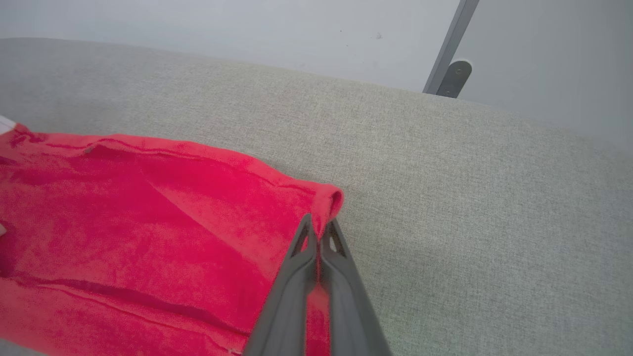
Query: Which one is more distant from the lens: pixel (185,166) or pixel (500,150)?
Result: pixel (500,150)
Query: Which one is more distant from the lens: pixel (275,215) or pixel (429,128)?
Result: pixel (429,128)
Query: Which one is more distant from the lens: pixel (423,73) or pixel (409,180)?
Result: pixel (423,73)
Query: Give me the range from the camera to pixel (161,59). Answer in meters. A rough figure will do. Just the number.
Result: 0.31
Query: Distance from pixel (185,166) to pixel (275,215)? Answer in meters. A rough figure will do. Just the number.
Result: 0.09
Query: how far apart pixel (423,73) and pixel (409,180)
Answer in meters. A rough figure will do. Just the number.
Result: 0.31
